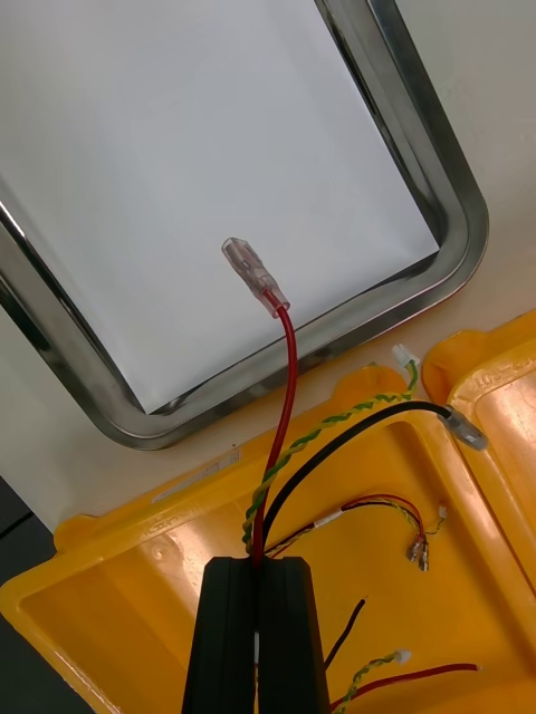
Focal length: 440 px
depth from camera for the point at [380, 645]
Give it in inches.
Roughly 14.3 in.
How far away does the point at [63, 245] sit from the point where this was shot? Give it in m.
About 0.271 m.
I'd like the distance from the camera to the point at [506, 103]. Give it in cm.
The point at [506, 103] sits about 23.7 cm away.
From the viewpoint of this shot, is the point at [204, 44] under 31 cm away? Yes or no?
Yes.
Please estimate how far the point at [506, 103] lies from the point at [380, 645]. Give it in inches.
Approximately 15.8 in.
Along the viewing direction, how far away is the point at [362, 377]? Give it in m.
About 0.286 m from the camera.
